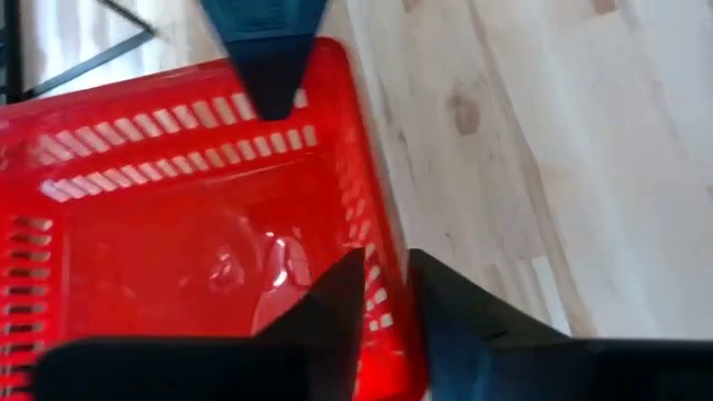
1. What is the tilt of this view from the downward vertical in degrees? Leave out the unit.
21
